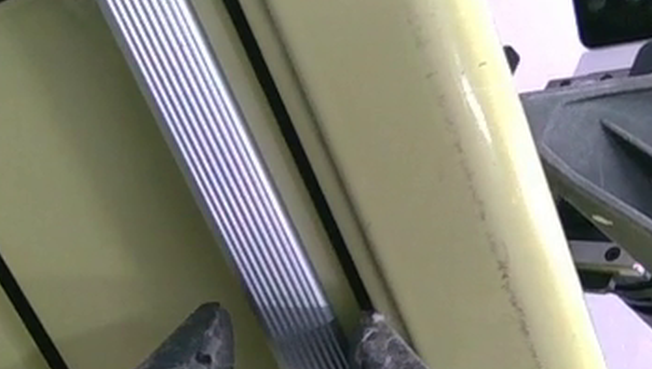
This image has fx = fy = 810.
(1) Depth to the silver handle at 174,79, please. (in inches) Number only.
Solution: 4.9
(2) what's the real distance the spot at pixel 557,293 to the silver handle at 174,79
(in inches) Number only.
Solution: 3.0
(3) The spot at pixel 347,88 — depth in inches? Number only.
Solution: 5.0
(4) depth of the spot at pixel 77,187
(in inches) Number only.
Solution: 5.3
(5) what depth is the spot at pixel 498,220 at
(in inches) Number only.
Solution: 5.3
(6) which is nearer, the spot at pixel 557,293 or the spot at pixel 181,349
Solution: spot at pixel 181,349
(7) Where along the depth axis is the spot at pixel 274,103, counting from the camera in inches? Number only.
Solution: 5.2
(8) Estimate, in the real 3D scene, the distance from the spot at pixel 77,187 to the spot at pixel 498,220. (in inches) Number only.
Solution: 2.8
